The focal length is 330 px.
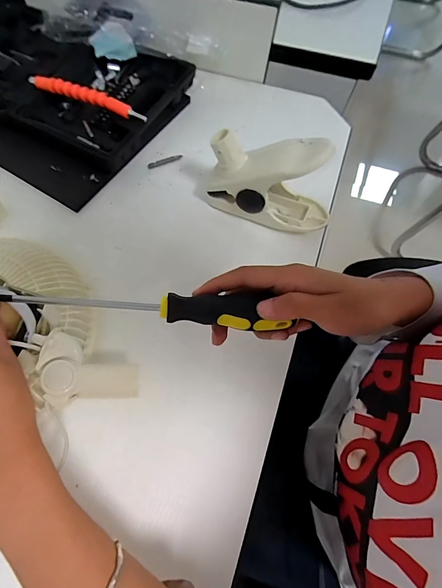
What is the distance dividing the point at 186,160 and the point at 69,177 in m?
0.152

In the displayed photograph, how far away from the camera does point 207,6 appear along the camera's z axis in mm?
475

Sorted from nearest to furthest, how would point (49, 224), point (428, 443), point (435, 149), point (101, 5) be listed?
1. point (428, 443)
2. point (49, 224)
3. point (101, 5)
4. point (435, 149)

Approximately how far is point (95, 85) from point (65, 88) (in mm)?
68

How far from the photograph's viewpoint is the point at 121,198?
0.413 metres

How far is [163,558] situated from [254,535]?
0.742ft

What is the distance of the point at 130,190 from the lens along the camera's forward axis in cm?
42.1

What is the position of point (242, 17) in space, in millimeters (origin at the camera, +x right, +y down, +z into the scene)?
(22, -367, 477)

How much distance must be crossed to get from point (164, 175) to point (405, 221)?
1444 millimetres

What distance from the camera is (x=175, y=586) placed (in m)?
0.219

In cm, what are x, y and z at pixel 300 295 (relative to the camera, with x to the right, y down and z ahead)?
(5.2, 0.2, 23.8)

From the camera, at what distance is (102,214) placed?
402mm

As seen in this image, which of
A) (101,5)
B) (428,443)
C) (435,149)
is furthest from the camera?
(435,149)

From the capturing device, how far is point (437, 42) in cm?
216.4

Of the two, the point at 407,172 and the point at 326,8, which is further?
the point at 407,172

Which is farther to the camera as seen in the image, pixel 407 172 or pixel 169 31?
pixel 407 172

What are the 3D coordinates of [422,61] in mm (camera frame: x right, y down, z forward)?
(951, -1121, 1840)

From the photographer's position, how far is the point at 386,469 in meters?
0.231

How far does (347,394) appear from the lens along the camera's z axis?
18.91 inches

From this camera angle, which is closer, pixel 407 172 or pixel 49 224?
pixel 49 224

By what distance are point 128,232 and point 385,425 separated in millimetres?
324

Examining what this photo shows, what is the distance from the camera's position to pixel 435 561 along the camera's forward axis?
0.191 meters

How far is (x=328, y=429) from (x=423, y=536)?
229 mm
